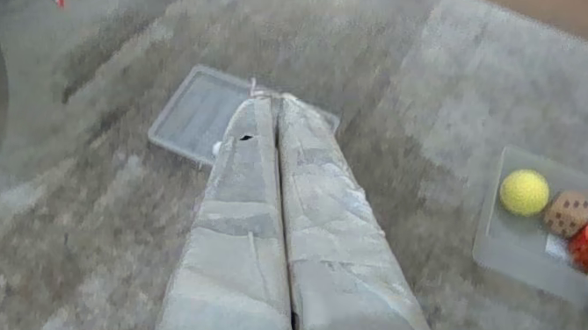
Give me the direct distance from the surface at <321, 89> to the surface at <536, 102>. 15.2 inches
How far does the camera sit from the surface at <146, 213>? 31.9 inches
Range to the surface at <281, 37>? 42.2 inches
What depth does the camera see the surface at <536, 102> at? 42.2 inches
